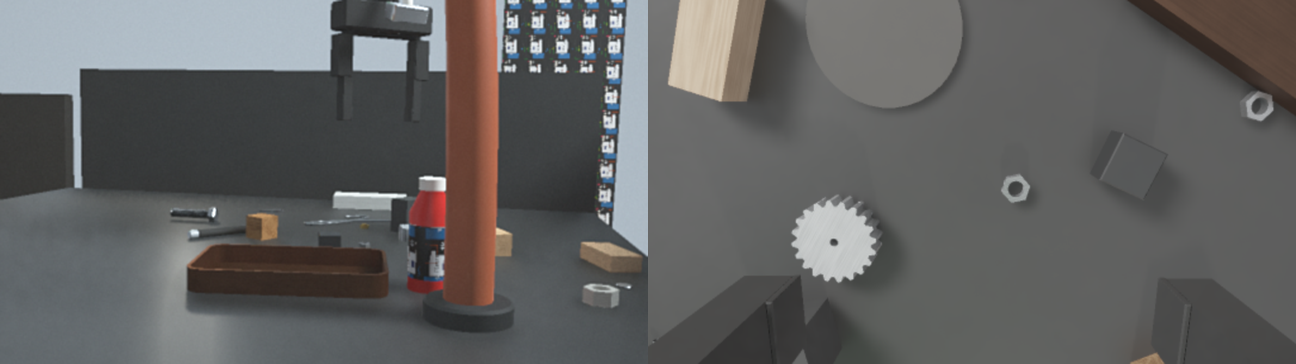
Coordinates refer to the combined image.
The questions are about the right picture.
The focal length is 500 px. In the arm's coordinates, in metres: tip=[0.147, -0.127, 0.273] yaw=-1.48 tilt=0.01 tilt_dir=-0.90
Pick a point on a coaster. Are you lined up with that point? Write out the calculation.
Coaster: pixel (884, 29)
Where the gripper would land: (980, 195)
Gap right in the image ≈ -0.057 m
Gap up in the image ≈ 0.101 m
Image right, in the arm's axes = (cos(yaw), sin(yaw)) = (cos(-1.48), sin(-1.48)) = (0.091, -0.996)
Image up, in the arm's axes = (-sin(yaw), cos(yaw)) = (0.996, 0.091)
Move = gap right × image right + gap up × image up = -0.057 × (0.091, -0.996) + 0.101 × (0.996, 0.091) = (0.095, 0.066) m
Goal = tip + move = (0.147, -0.127) + (0.095, 0.066) = (0.242, -0.061) m
Distance to move = √(0.095² + 0.066²) = 0.116 m
Lined up (within 0.02 m)? 0.116 ≥ 0.02, so no
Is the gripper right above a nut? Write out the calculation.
Nut: pixel (1021, 193)
Where the gripper would land: (980, 195)
Gap right in the image ≈ 0.027 m
Gap up in the image ≈ 0.003 m
Image right, in the arm's axes = (cos(yaw), sin(yaw)) = (cos(-1.48), sin(-1.48)) = (0.091, -0.996)
Image up, in the arm's axes = (-sin(yaw), cos(yaw)) = (0.996, 0.091)
Move = gap right × image right + gap up × image up = 0.027 × (0.091, -0.996) + 0.003 × (0.996, 0.091) = (0.005, -0.027) m
Goal = tip + move = (0.147, -0.127) + (0.005, -0.027) = (0.152, -0.154) m
Distance to move = √(0.005² + (-0.027)²) = 0.027 m
Lined up (within 0.02 m)? 0.027 ≥ 0.02, so no
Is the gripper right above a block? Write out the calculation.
Block: pixel (716, 33)
Where the gripper would land: (980, 195)
Gap right in the image ≈ -0.143 m
Gap up in the image ≈ 0.093 m
Image right, in the arm's axes = (cos(yaw), sin(yaw)) = (cos(-1.48), sin(-1.48)) = (0.091, -0.996)
Image up, in the arm's axes = (-sin(yaw), cos(yaw)) = (0.996, 0.091)
Move = gap right × image right + gap up × image up = -0.143 × (0.091, -0.996) + 0.093 × (0.996, 0.091) = (0.080, 0.151) m
Goal = tip + move = (0.147, -0.127) + (0.080, 0.151) = (0.227, 0.024) m
Distance to move = √(0.080² + 0.151²) = 0.171 m
Lined up (within 0.02 m)? 0.171 ≥ 0.02, so no
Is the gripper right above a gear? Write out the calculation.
Gear: pixel (837, 238)
Where the gripper would land: (980, 195)
Gap right in the image ≈ -0.090 m
Gap up in the image ≈ -0.024 m
Image right, in the arm's axes = (cos(yaw), sin(yaw)) = (cos(-1.48), sin(-1.48)) = (0.091, -0.996)
Image up, in the arm's axes = (-sin(yaw), cos(yaw)) = (0.996, 0.091)
Move = gap right × image right + gap up × image up = -0.090 × (0.091, -0.996) + (-0.024) × (0.996, 0.091) = (-0.032, 0.087) m
Goal = tip + move = (0.147, -0.127) + (-0.032, 0.087) = (0.115, -0.040) m
Distance to move = √((-0.032)² + 0.087²) = 0.093 m
Lined up (within 0.02 m)? 0.093 ≥ 0.02, so no
